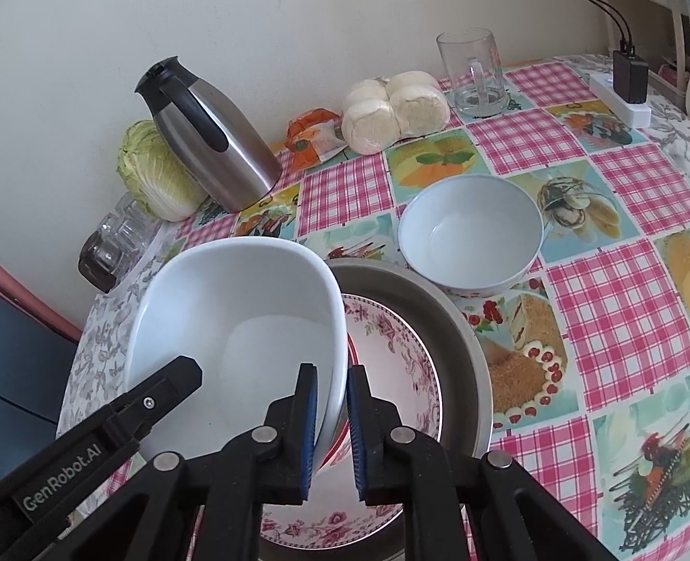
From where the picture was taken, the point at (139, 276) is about 0.543 m away.
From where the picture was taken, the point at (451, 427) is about 0.153 m away.
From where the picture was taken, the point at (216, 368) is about 0.158 m away.
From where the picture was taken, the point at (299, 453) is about 0.071 m away.
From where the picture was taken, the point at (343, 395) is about 0.104 m away.
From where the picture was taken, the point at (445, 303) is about 0.190 m away.
